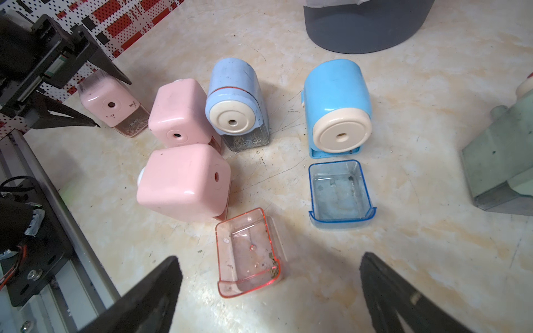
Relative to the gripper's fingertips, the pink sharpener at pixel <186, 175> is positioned 3 inches to the left, 0 inches up and 3 inches forward.
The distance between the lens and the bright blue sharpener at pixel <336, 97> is 6 inches.
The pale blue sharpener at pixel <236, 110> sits 5 inches from the gripper's fingertips.
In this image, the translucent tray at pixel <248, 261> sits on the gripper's left.
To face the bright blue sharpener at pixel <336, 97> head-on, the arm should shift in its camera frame up.
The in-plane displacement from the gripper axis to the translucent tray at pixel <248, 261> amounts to 1 inch to the left and 3 inches down.
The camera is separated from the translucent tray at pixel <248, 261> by 8 inches.
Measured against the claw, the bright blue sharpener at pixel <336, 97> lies right.
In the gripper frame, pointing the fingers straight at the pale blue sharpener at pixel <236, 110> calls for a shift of 1 inch to the left and 2 inches up.
